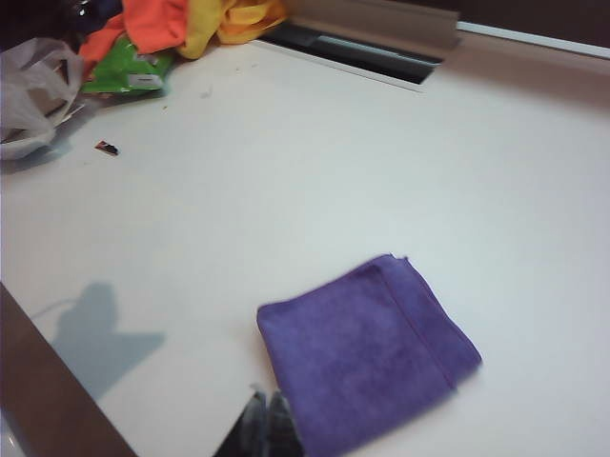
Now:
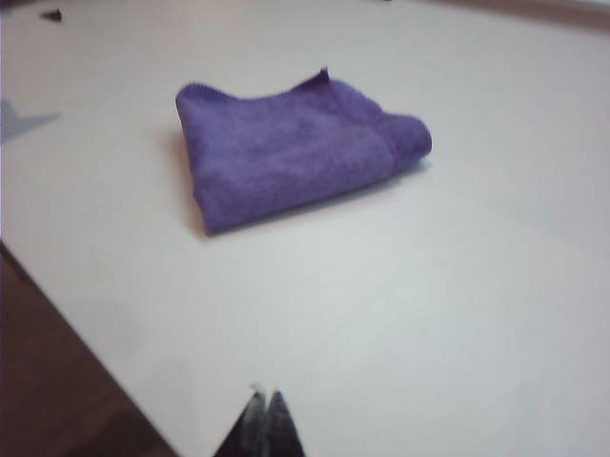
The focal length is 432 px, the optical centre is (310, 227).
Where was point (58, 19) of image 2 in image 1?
[114, 152]
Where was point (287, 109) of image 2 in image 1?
[347, 301]
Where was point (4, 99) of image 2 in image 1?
[104, 290]
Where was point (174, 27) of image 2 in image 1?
[222, 158]
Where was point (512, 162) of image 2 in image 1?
[555, 359]
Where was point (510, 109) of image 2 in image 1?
[551, 273]
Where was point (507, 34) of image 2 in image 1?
[543, 139]
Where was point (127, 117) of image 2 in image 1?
[212, 311]
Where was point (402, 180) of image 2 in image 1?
[459, 390]
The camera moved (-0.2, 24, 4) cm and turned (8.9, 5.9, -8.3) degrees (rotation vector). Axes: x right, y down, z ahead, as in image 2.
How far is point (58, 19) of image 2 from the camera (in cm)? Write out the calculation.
Same point in image 1: (114, 152)
Lens distortion: small
With the camera's turn undone = (114, 152) rotated by (-8.9, -5.9, 8.3) degrees = (71, 186)
Disparity in y = 186 − 19 = 167 px
Pixels from centre = 186 − 227 = -41 px
Depth = (focal length × move down − pixels from centre × move ahead) ÷ disparity = (432 × 24 − (-41) × 4) ÷ 167 = (10368 − (-164)) ÷ 167 = 10532 ÷ 167 = 63.1 cm
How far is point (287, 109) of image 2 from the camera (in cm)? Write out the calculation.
Same point in image 1: (347, 301)
Lens distortion: small
With the camera's turn undone = (347, 301) rotated by (-8.9, -5.9, 8.3) degrees = (287, 374)
Disparity in y = 374 − 109 = 265 px
Pixels from centre = 374 − 227 = 147 px
Depth = (focal length × move down − pixels from centre × move ahead) ÷ disparity = (432 × 24 − 147 × 4) ÷ 265 = (10368 − 588) ÷ 265 = 9780 ÷ 265 = 36.9 cm
